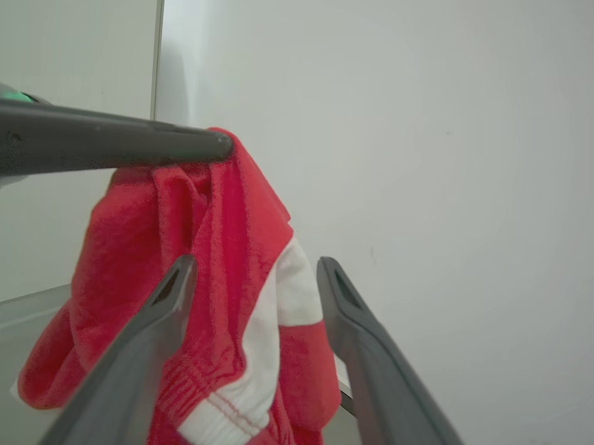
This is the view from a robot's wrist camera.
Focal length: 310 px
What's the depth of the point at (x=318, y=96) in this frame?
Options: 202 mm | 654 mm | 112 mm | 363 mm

654 mm

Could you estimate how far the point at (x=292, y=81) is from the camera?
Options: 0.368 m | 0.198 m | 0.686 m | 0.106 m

0.686 m

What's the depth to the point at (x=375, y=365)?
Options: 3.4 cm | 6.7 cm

6.7 cm

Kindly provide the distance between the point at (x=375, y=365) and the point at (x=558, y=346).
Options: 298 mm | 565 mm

565 mm

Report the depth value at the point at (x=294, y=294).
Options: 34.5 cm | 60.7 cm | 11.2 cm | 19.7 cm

11.2 cm

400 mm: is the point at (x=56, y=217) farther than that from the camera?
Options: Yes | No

Yes

